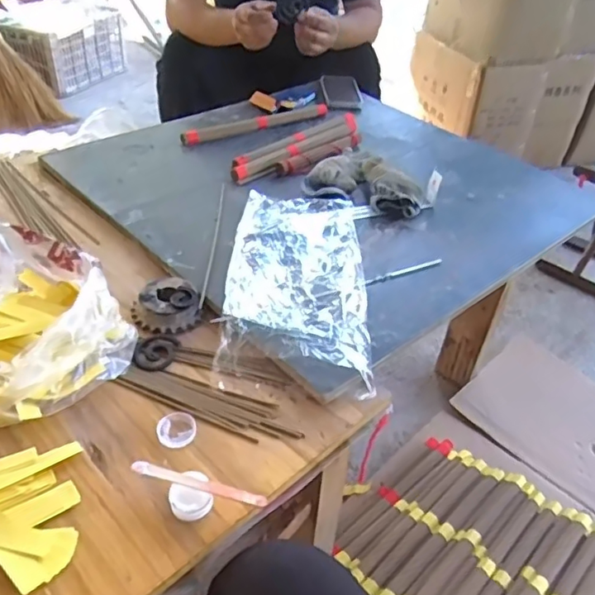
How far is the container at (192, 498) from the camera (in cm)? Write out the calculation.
Endpoints: (190, 470), (190, 522)
Physical size: about 4.5 cm
Size in the image = 522 - 470 = 52 px
Focal length: about 570 px
Depth = focal length * physical size / size in the image = 570 * 4.5 / 52 = 49.3 cm
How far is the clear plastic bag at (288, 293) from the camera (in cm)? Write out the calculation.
Endpoints: (250, 190), (373, 395)
Physical size: about 30.7 cm
Size in the image = sqrt((373 - 250)^2 + (395 - 190)^2) = 239 px
Depth = focal length * physical size / size in the image = 570 * 30.7 / 239 = 73.2 cm
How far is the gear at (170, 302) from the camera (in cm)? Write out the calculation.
Endpoints: (130, 312), (201, 313)
Physical size: about 8.4 cm
Size in the image = sqrt((201 - 130)^2 + (313 - 312)^2) = 71 px
Depth = focal length * physical size / size in the image = 570 * 8.4 / 71 = 67.4 cm
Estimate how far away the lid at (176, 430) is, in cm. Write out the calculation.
Endpoints: (155, 430), (196, 430)
Physical size: about 4.1 cm
Size in the image = 196 - 155 = 41 px
Depth = focal length * physical size / size in the image = 570 * 4.1 / 41 = 57.0 cm
